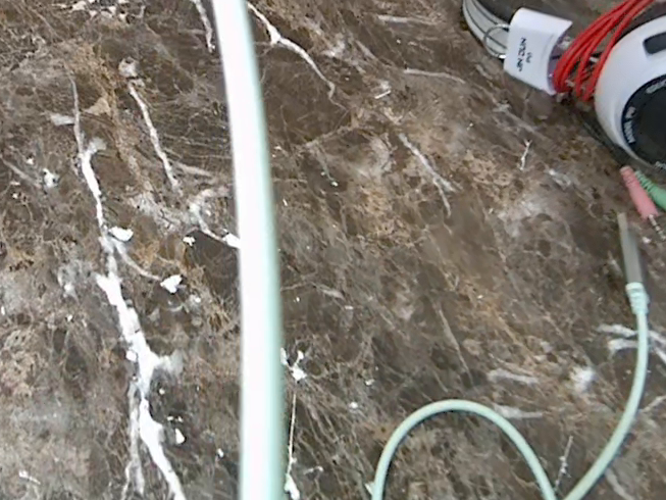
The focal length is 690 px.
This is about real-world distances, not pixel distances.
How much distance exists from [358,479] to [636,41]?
0.871ft

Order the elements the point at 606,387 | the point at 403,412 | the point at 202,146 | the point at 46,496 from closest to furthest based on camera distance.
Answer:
the point at 46,496, the point at 403,412, the point at 606,387, the point at 202,146

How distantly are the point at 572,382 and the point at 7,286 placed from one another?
27.7 cm

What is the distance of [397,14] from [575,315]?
0.232 m

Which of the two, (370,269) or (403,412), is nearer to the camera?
(403,412)

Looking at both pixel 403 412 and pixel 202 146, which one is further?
pixel 202 146

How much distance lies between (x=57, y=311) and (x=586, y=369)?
0.846 feet

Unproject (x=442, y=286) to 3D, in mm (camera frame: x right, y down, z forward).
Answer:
(54, 15, 370)

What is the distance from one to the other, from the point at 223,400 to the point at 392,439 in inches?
2.99

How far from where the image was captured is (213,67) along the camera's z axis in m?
0.426

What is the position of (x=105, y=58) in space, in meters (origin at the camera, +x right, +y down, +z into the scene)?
(-0.146, -0.115, 0.415)

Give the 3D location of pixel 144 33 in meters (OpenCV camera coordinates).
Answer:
(-0.127, -0.135, 0.432)

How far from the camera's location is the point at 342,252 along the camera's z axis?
0.370m

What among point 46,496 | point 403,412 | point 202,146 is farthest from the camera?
point 202,146

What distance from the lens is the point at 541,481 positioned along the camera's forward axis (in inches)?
12.65

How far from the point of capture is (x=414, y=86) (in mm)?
448

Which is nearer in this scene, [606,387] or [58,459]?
[58,459]

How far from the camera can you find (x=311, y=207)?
1.252ft

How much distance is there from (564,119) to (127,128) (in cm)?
27.7

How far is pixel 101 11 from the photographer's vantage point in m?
0.437

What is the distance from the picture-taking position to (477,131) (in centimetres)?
43.6

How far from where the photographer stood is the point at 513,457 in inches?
12.97

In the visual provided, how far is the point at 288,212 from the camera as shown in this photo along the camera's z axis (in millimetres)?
377
